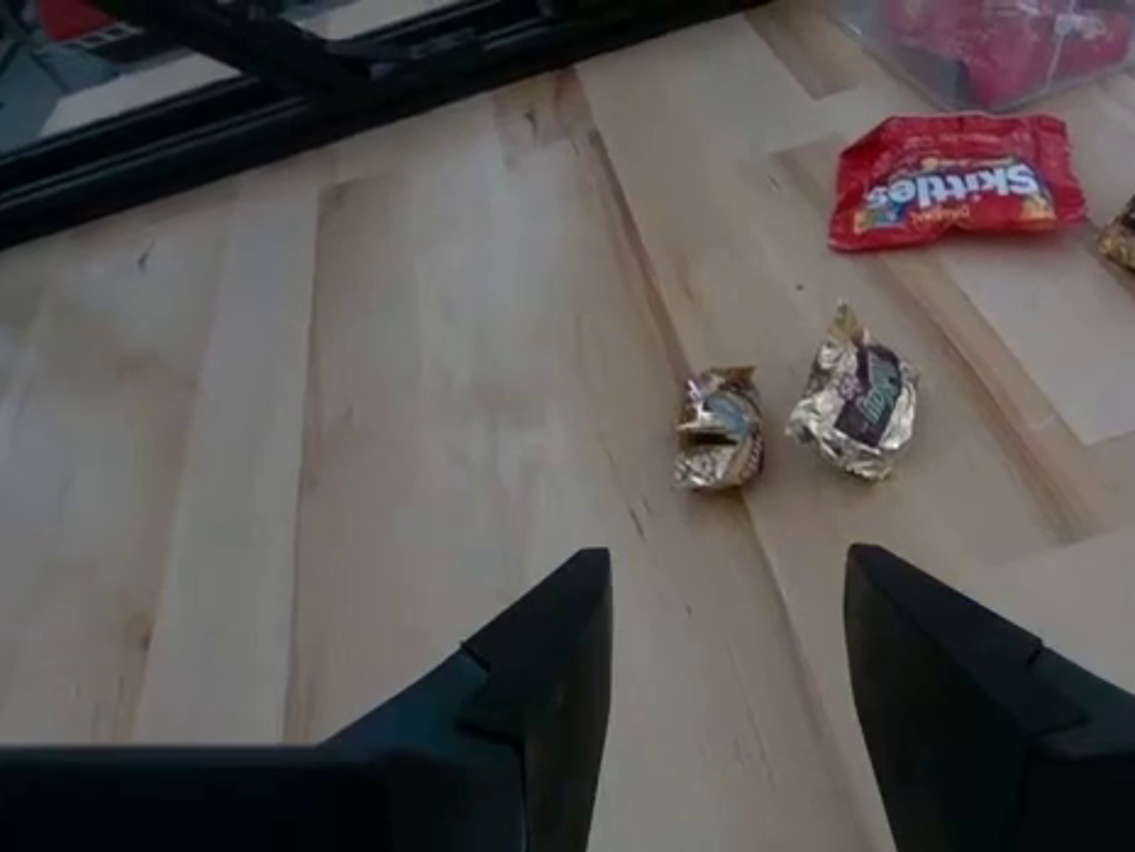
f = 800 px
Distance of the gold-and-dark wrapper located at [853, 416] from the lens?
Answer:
The depth is 9 inches.
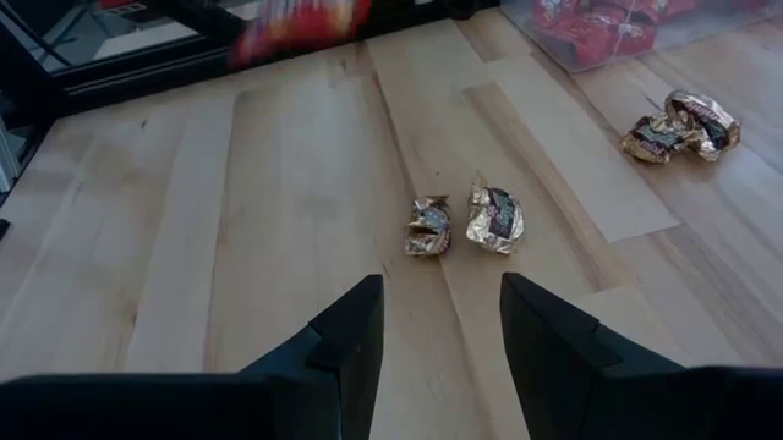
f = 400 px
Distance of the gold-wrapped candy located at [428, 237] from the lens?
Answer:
The depth is 9 inches.
